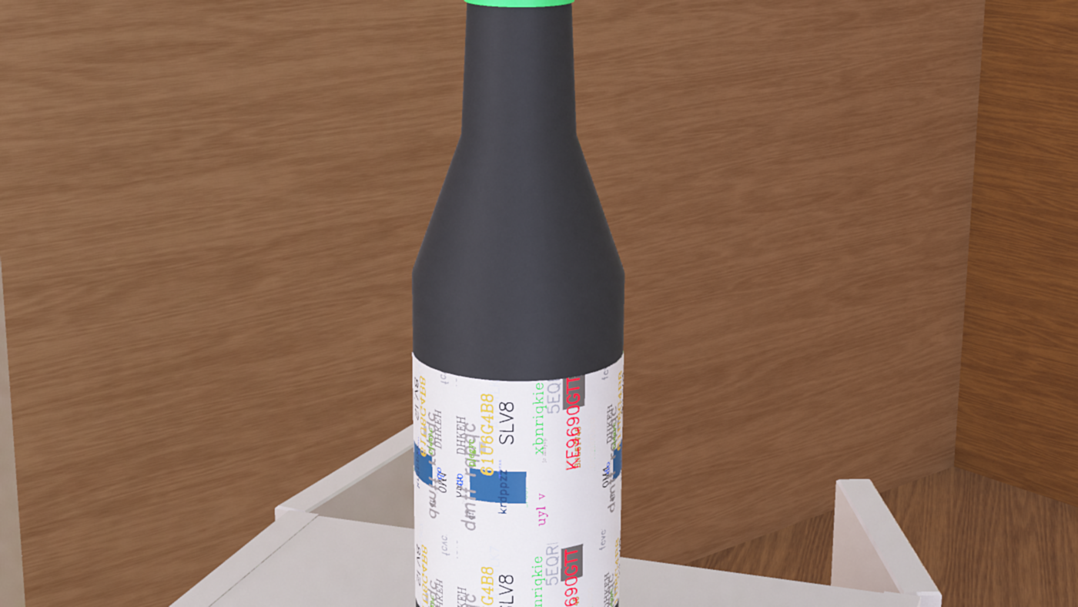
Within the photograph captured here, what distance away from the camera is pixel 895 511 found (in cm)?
429.5

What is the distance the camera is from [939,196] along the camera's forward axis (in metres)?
4.319

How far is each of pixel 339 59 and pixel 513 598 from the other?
269.8 cm

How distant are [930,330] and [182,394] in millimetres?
1948

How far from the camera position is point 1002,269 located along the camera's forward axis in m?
4.369

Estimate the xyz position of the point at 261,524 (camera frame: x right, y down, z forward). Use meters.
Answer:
(-0.467, 0.372, 3.271)

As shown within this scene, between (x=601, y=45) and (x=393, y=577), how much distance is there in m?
2.931

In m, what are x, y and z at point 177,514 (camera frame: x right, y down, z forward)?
(-0.586, 0.341, 3.155)

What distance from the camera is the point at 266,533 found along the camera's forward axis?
2.363 ft

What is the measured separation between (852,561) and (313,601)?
217mm

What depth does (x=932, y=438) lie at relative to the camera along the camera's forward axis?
4.495m

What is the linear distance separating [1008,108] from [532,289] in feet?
12.881

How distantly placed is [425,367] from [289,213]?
2668 millimetres

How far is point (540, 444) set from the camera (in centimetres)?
53.1

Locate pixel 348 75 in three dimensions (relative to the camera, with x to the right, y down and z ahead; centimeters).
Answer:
(-31.3, -37.5, 319.6)

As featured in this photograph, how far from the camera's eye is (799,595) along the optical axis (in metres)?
0.671

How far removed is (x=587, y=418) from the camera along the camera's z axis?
0.536 m

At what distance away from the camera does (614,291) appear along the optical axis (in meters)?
0.536
